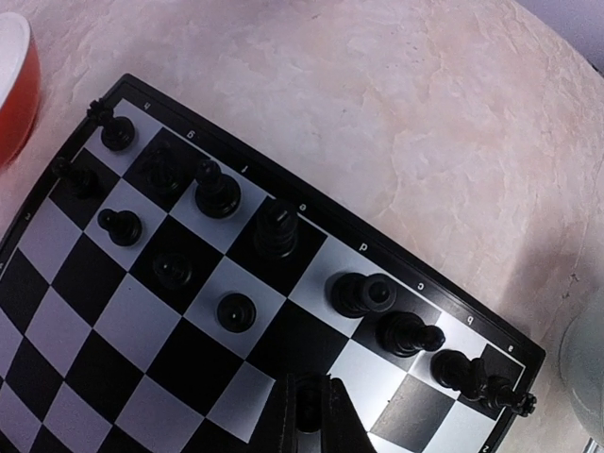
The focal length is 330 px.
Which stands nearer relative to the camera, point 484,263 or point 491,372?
point 491,372

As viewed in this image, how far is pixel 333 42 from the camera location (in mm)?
188

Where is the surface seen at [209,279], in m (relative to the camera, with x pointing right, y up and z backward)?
(-0.039, -0.022, -0.134)

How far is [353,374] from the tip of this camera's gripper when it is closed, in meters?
0.043

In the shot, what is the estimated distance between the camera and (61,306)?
0.124 meters

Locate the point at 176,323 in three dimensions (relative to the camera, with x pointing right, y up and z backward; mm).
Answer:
(-53, -40, -128)

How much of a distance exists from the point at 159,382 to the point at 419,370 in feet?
0.372

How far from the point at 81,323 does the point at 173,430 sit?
6.3 centimetres

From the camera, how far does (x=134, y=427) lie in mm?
116

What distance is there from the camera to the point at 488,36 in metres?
0.209

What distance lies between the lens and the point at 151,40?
0.178m

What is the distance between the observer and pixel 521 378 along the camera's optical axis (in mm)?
136

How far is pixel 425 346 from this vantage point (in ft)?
0.350

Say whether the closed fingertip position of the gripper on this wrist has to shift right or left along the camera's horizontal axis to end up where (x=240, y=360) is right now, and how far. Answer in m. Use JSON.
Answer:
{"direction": "left", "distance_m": 0.027}

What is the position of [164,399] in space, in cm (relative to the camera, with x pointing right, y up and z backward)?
(-5.9, -7.3, -12.0)

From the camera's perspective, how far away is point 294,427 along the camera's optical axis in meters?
0.073

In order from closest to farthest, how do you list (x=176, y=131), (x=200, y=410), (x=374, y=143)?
(x=200, y=410)
(x=176, y=131)
(x=374, y=143)

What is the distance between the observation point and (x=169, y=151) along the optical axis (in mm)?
144

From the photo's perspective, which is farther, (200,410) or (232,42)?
(232,42)

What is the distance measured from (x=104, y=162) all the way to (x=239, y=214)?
0.243 feet

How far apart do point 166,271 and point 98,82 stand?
0.451 feet

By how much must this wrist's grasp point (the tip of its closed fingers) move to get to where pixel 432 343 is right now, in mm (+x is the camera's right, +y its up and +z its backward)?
(43, 11, -11)

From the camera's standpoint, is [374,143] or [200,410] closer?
[200,410]

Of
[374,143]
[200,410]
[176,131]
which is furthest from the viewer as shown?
[374,143]

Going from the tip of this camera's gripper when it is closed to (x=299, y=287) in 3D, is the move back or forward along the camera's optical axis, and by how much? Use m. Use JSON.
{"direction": "forward", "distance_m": 0.042}

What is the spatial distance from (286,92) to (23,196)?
0.553 feet

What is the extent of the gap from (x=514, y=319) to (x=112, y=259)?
0.211 meters
